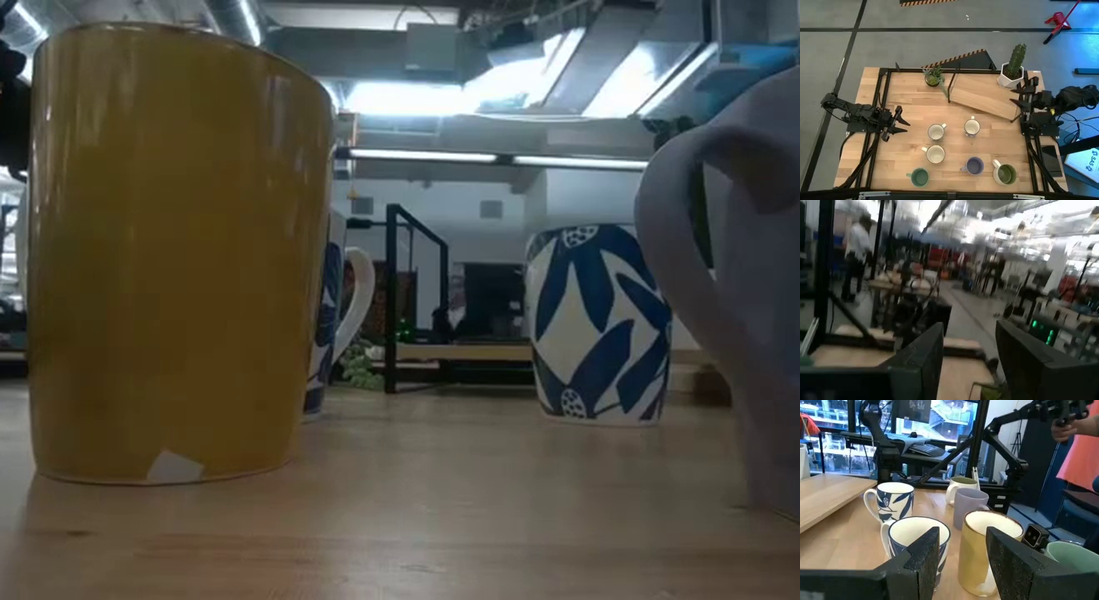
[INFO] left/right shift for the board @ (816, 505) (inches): left 12.0
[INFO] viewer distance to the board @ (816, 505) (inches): 15.9
